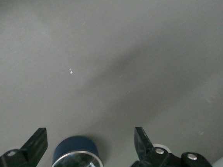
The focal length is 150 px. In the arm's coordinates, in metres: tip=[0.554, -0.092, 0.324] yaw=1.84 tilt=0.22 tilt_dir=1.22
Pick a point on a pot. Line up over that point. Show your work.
Pot: at (75, 146)
Where the gripper would land: (78, 78)
Offset right in the picture ≈ -0.023 m
Offset up in the picture ≈ -0.214 m
Picture right, in the arm's axes = (cos(yaw), sin(yaw)) = (cos(1.84), sin(1.84)) = (-0.266, 0.964)
Picture up, in the arm's axes = (-sin(yaw), cos(yaw)) = (-0.964, -0.266)
Move = offset right * picture right + offset up * picture up = -0.023 * (-0.266, 0.964) + (-0.214) * (-0.964, -0.266) = (0.212, 0.035) m
Goal = tip + move = (0.554, -0.092) + (0.212, 0.035) = (0.766, -0.057) m
Distance to move = sqrt(0.212^2 + 0.035^2) = 0.215 m
Lined up before moving (within 0.02 m)? 0.215 >= 0.02, so no
